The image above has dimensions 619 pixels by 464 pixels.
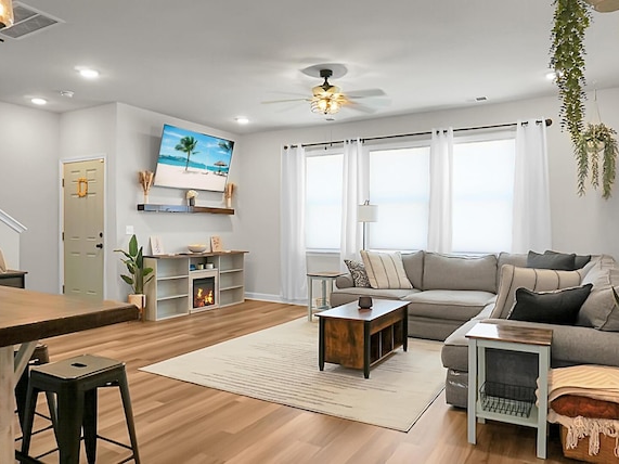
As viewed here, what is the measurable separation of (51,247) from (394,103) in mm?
5002

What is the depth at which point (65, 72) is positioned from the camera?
487 centimetres

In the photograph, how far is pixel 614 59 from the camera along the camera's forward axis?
4440 millimetres

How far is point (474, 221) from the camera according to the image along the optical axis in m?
6.19

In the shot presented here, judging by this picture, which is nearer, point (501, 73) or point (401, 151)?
point (501, 73)

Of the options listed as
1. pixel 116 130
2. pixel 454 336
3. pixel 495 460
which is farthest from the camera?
pixel 116 130

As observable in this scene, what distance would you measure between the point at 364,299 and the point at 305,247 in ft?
10.5

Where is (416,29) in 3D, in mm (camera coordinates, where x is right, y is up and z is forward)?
(849, 1598, 3804)

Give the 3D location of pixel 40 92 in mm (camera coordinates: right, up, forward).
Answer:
(-3154, 1635, 5641)

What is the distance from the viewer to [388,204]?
269 inches

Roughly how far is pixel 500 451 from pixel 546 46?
333 cm

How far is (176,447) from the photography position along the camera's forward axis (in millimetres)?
2671

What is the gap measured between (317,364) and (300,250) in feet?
11.0

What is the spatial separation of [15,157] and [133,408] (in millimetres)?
4520

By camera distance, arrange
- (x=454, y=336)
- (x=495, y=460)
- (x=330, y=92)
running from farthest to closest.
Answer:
(x=330, y=92), (x=454, y=336), (x=495, y=460)

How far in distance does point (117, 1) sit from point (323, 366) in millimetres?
3160

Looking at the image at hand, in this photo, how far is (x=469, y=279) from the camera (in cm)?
572

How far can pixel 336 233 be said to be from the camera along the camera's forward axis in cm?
729

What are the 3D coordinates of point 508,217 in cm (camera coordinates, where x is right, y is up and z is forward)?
(248, 18, 597)

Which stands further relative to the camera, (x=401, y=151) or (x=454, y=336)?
(x=401, y=151)

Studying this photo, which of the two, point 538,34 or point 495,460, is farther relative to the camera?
point 538,34

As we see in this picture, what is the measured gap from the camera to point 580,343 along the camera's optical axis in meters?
2.70

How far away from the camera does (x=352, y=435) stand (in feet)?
9.30
